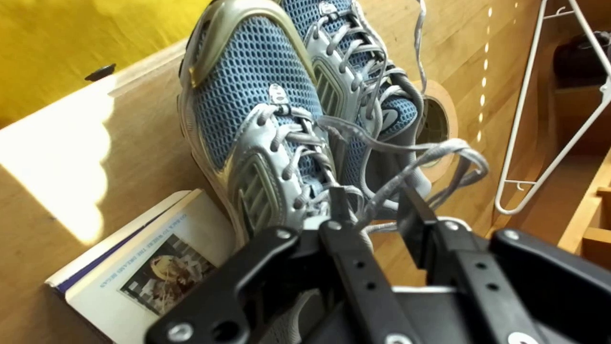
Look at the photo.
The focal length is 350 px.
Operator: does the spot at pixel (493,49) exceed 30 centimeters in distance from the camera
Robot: Yep.
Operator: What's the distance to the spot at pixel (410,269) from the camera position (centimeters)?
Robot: 46.9 centimeters.
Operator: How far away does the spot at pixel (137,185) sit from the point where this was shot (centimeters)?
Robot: 27.1 centimeters.
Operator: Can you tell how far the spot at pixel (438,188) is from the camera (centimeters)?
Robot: 49.4 centimeters.
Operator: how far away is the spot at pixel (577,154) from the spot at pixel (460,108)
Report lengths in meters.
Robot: 0.341 meters.
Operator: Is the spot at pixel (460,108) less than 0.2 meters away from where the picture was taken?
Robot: Nope.
